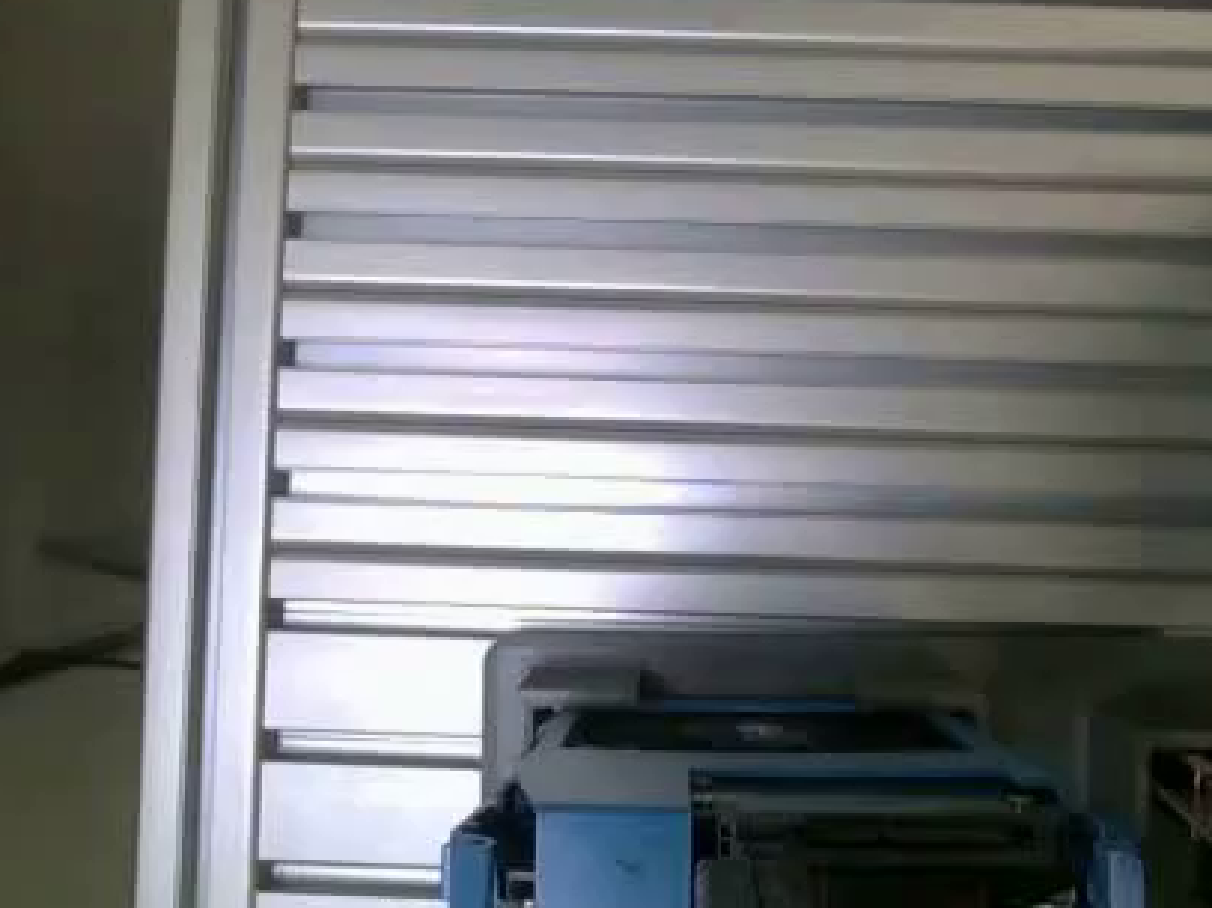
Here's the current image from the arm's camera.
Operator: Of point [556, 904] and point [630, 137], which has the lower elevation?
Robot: Point [630, 137]
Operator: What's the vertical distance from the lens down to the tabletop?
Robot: 35.7 centimeters
